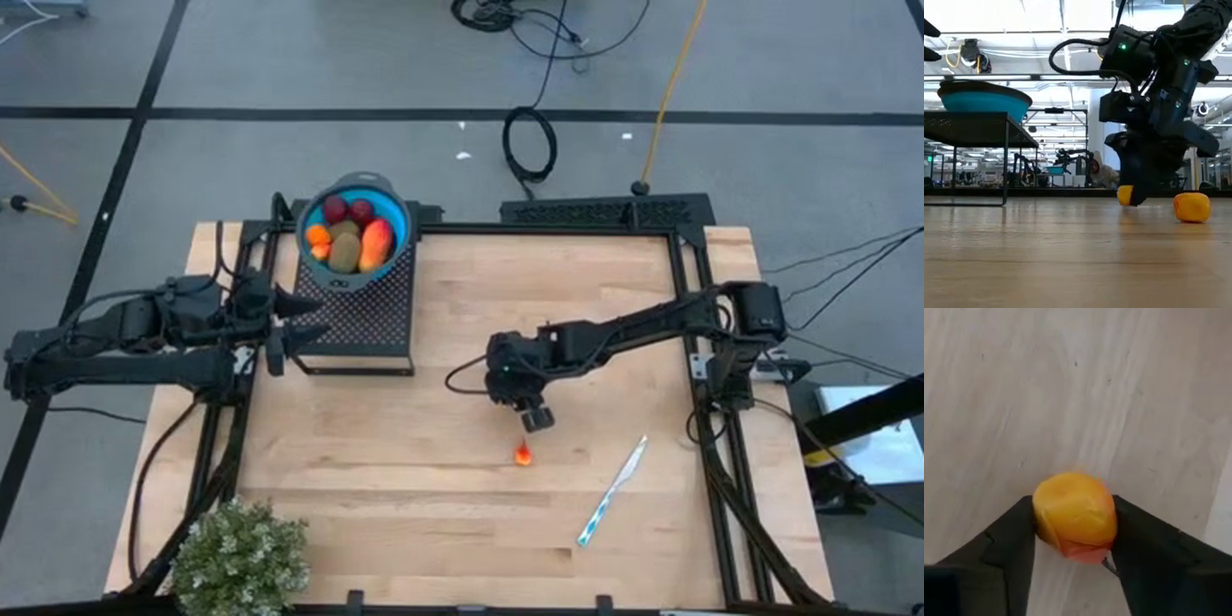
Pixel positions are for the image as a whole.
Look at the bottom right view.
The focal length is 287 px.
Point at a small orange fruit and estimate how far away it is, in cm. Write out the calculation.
Location: (1073, 517)
Edges: (1074, 472), (1074, 560)
Span in the image = 560 - 472 = 88 px
Actual span ≈ 2.8 cm
Distance from the camera = focal length * actual span / span in the image = 287 * 2.8 / 88 = 9.1 cm
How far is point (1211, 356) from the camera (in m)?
0.126
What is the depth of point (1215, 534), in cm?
12.2
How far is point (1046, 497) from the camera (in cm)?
9.2
